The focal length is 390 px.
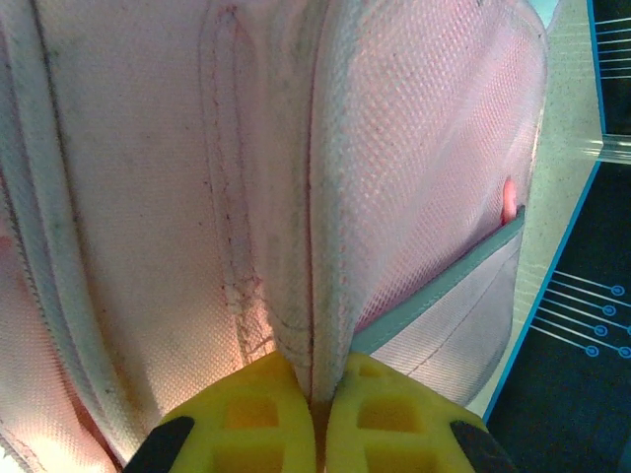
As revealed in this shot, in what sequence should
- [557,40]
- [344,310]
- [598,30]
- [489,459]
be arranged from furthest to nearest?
[598,30], [557,40], [344,310], [489,459]

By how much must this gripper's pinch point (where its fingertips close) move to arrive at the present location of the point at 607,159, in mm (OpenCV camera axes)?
(537, -176, 606)

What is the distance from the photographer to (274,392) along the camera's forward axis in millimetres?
71

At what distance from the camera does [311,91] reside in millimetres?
65

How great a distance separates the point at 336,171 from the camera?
0.225ft

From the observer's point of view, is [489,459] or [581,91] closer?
[489,459]

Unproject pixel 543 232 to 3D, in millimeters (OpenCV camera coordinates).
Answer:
(351, -6, 585)

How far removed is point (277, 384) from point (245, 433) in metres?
0.015

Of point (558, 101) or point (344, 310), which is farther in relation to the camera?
point (558, 101)

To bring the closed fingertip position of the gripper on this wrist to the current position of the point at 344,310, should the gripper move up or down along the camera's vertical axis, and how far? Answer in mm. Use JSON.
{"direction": "up", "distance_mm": 20}

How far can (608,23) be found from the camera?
50.7cm

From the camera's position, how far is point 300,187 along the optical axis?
70 millimetres

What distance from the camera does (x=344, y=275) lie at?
0.239 ft

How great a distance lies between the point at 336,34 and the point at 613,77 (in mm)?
727

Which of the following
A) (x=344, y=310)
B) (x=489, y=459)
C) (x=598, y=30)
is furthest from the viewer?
(x=598, y=30)

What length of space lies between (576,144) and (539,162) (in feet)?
0.481

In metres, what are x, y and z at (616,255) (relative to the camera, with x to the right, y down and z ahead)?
(0.523, 0.034, 0.659)

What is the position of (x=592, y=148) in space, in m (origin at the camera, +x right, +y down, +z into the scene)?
(0.471, -0.149, 0.646)

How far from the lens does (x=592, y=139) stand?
24.83 inches

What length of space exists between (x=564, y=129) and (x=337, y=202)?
1.930 ft

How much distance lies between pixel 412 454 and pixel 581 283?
2.522 feet

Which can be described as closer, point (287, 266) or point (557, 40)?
point (287, 266)

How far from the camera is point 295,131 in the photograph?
0.068m

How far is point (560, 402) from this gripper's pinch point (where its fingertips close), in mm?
712

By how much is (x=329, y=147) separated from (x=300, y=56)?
0.016 meters

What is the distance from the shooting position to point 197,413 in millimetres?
64

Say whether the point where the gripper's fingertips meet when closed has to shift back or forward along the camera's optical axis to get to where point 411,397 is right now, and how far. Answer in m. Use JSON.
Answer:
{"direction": "back", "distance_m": 0.024}
